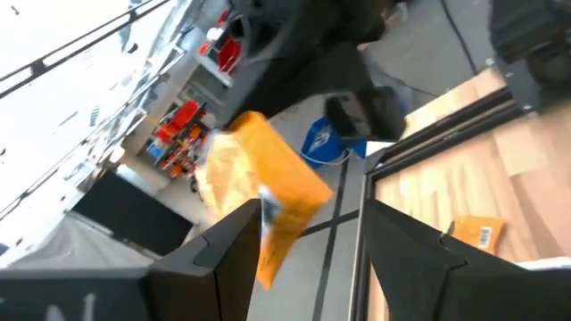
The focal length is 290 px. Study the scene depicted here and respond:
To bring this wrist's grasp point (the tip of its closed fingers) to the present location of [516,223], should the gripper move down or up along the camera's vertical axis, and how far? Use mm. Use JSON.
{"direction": "down", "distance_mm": 62}

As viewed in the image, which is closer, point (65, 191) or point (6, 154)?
point (6, 154)

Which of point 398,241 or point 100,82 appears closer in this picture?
point 398,241

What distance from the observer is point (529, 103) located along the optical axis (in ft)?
1.480

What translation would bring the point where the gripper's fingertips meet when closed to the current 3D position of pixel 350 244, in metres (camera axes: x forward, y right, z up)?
(1.774, 0.397, -0.515)

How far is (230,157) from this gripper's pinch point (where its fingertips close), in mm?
44

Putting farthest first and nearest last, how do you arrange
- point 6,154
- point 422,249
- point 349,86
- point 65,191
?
point 65,191, point 6,154, point 349,86, point 422,249

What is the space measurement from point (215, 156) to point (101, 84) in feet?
15.294

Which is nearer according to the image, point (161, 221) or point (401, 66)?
point (401, 66)

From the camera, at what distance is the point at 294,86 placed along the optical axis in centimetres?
13.9

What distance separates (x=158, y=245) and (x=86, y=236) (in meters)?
0.870

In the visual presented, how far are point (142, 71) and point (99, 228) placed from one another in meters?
2.452

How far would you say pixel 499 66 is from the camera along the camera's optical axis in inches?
21.99

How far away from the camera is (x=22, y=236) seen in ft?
10.931

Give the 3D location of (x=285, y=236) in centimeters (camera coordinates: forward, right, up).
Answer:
(11.0, -0.1, -2.8)

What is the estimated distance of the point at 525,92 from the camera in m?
0.469

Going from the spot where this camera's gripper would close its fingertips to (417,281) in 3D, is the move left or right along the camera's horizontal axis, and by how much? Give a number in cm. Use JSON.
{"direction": "right", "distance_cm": 2.1}

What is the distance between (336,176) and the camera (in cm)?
257.7

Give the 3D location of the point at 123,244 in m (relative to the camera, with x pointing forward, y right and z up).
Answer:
(3.744, -2.147, -1.068)

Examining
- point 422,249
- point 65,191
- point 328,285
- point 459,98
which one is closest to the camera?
point 422,249

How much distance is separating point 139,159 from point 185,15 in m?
2.542

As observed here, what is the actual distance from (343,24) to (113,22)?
4112 millimetres

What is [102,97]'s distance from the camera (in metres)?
4.027

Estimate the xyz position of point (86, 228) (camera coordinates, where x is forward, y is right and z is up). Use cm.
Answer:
(352.9, -248.0, -81.1)

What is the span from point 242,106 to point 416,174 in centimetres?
53.9

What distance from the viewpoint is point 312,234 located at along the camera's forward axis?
7.536 feet

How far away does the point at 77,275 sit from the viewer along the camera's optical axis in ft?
0.115
